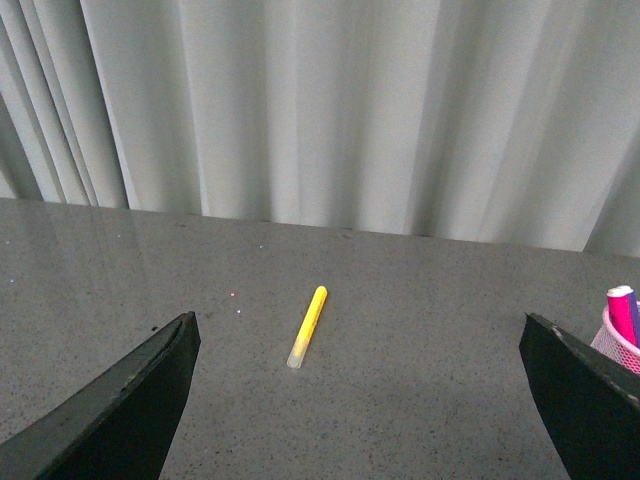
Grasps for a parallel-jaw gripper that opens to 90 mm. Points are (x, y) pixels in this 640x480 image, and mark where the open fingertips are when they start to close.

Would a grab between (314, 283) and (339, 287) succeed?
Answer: No

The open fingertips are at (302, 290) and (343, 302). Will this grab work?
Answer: Yes

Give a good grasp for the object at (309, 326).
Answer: [[299, 315], [326, 321]]

